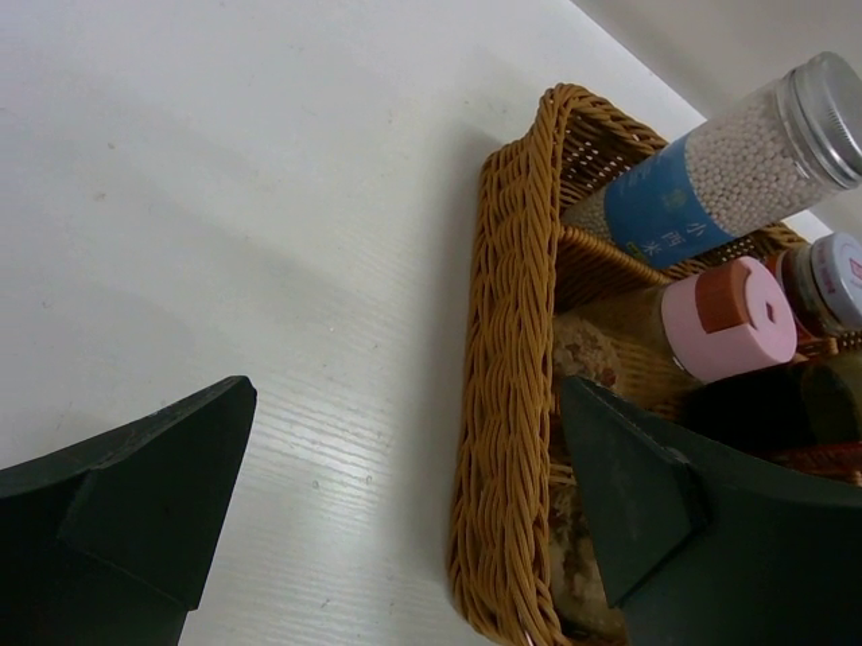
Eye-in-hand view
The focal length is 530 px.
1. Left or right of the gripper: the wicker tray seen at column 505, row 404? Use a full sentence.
The lateral correction needed for the wicker tray seen at column 505, row 404 is to the right.
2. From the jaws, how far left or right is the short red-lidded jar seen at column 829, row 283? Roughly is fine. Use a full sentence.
Measured sideways from the fingers, the position of the short red-lidded jar seen at column 829, row 283 is 24cm right.
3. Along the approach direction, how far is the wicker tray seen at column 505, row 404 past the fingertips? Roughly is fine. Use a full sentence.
The axial distance from the jaws to the wicker tray seen at column 505, row 404 is 4cm.
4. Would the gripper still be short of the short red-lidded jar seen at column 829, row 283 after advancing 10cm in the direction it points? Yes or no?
Yes
